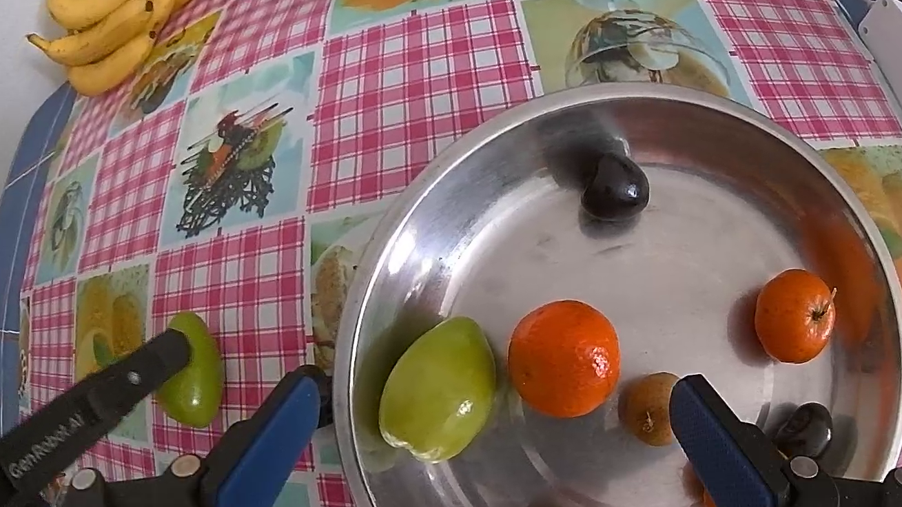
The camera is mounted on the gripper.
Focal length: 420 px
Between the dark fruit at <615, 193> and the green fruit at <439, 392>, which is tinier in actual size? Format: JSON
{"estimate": "dark fruit"}
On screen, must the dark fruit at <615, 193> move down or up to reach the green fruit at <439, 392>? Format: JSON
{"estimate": "down"}
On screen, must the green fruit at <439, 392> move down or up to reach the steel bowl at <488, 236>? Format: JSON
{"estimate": "up"}
